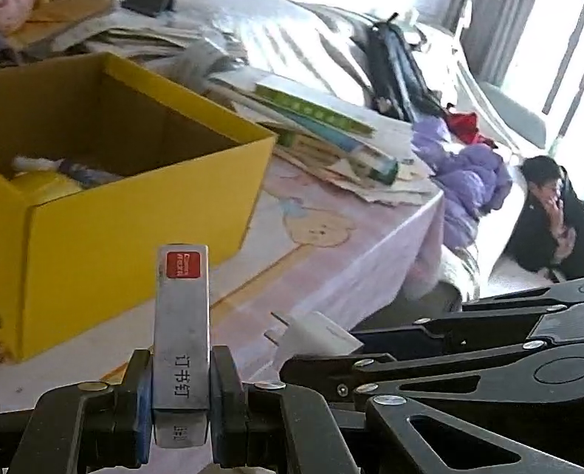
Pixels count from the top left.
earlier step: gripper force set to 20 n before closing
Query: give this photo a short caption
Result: a black gripper holds a slim pale box over a cluttered table.
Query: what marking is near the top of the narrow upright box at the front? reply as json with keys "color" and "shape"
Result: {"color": "red", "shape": "square"}
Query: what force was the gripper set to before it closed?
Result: 20 n
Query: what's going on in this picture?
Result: a robot gripper is holding a narrow box next to an open yellow box on a messy table, with a person in dark clothes off to the right.
Query: Which lies at the greater depth: the thin white staple box seen at (181, 331) or the spot at pixel (34, 340)? Answer in a sentence.
Result: Between the spot at pixel (34, 340) and the thin white staple box seen at (181, 331), the one that lies farther from the camera is the spot at pixel (34, 340).
